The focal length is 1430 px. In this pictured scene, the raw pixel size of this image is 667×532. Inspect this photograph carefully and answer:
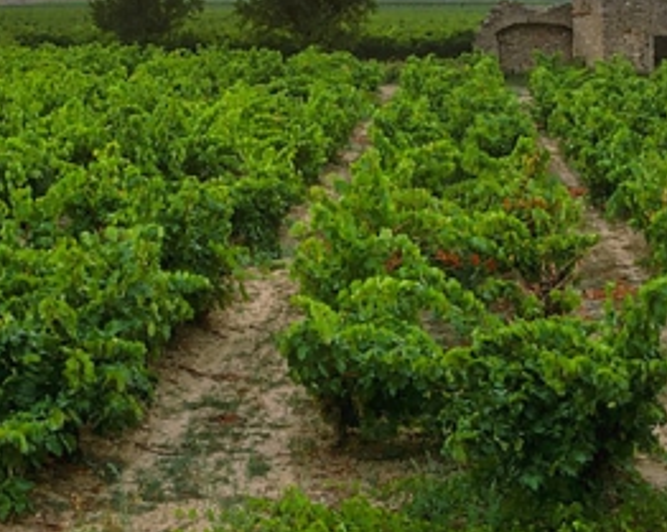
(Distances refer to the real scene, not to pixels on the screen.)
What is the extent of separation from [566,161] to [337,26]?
30709mm

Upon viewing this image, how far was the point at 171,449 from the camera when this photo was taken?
10028 millimetres

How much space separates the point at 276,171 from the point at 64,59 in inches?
908

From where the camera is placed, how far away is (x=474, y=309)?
1010 centimetres

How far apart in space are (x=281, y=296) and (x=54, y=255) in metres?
3.87

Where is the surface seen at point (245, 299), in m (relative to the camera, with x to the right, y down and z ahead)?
(-0.78, 0.29, 12.96)

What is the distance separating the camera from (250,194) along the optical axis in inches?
599

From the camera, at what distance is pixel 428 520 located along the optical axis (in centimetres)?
841

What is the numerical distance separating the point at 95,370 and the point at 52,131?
11.5m

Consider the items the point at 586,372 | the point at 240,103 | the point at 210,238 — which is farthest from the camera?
the point at 240,103

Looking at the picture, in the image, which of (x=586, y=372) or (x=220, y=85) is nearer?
(x=586, y=372)

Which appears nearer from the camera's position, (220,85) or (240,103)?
(240,103)

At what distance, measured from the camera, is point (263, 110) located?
23121 mm

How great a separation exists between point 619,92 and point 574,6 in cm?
2142

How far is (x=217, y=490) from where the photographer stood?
9.28 m

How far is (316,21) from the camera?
52880 mm

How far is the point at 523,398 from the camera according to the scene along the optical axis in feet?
27.5

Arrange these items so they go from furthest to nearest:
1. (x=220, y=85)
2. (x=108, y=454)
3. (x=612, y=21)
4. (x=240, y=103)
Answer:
(x=612, y=21) → (x=220, y=85) → (x=240, y=103) → (x=108, y=454)

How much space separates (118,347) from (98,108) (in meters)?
14.8

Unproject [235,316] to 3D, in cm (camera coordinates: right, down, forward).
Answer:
(-90, 46, 1338)

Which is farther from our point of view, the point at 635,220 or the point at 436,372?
the point at 635,220

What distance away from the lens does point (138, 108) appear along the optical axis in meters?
22.8

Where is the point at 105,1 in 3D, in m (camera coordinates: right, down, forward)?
(-9.00, -10.46, 56.24)
